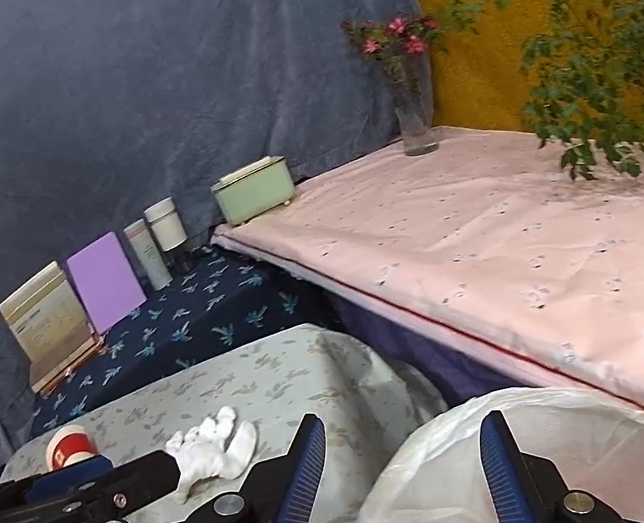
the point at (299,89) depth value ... 1.11 meters
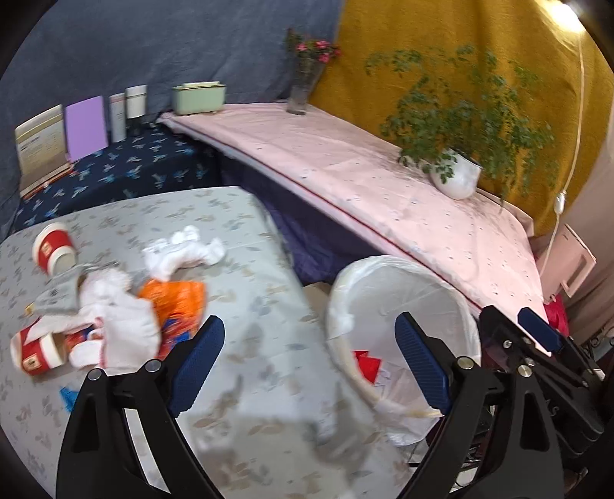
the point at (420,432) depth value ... 0.22 meters
